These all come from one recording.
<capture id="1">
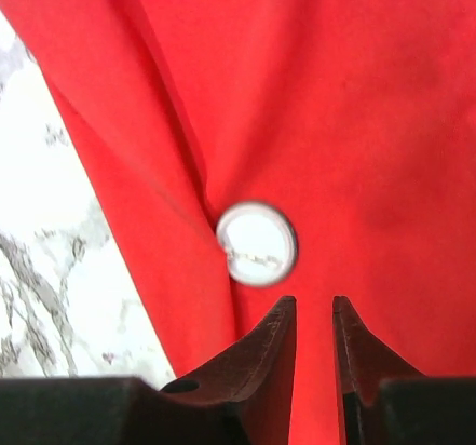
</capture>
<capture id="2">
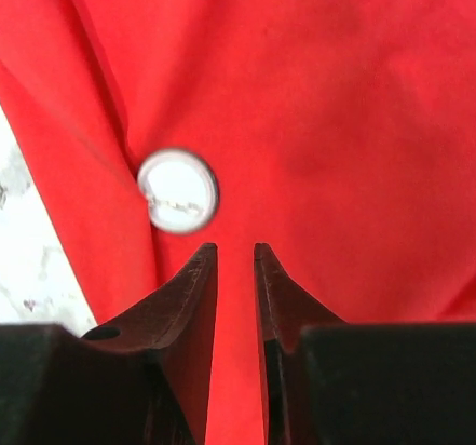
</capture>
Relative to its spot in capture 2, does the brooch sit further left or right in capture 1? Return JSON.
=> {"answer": "right"}
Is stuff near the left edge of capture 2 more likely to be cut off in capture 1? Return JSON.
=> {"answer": "no"}
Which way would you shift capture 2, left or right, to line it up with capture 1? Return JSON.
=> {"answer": "right"}
